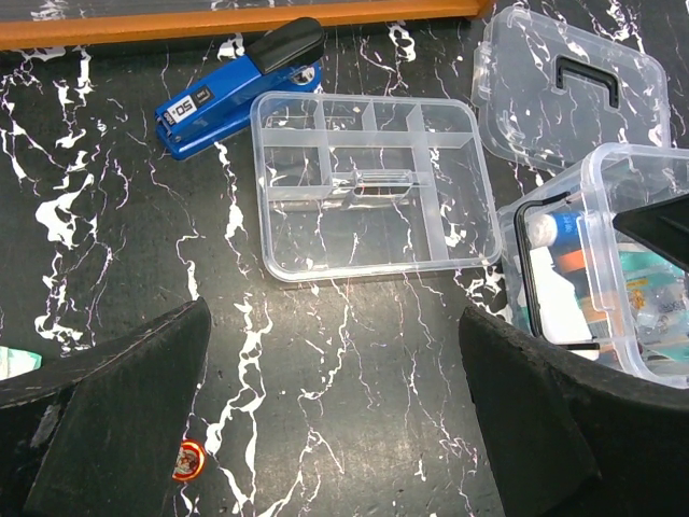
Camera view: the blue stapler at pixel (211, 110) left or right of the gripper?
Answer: left
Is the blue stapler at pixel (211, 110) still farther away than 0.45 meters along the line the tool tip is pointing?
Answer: no
